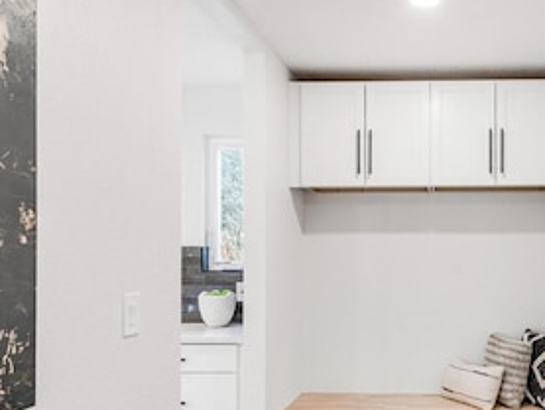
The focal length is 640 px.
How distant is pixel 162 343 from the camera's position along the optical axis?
7.07 ft

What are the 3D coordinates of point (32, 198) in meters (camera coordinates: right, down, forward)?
(-0.51, -0.01, 1.54)

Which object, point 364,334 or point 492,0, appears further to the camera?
point 364,334

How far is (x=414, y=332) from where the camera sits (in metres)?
3.90

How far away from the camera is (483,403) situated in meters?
3.39

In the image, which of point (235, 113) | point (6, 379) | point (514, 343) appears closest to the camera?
point (6, 379)

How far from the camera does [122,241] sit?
194 centimetres

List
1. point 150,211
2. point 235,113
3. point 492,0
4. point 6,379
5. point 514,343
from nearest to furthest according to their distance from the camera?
point 6,379 → point 150,211 → point 492,0 → point 514,343 → point 235,113

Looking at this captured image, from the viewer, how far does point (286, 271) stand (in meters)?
3.71

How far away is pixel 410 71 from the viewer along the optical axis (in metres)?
3.77

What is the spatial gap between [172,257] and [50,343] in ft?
2.20

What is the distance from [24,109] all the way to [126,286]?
62 cm

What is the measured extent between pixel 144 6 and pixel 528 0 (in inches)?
61.9

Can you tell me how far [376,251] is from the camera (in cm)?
399

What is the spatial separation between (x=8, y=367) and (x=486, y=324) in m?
3.03

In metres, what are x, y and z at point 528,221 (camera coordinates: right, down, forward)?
(1.60, 0.10, 3.77)

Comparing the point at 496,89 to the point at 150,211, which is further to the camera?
the point at 496,89

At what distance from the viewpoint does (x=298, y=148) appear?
12.6ft

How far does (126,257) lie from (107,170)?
0.26 metres

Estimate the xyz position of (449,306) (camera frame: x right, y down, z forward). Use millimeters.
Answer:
(1116, 640, 3862)

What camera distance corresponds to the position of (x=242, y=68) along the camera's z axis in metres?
3.75

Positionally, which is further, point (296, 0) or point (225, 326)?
point (225, 326)

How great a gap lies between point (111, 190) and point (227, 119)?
106 inches
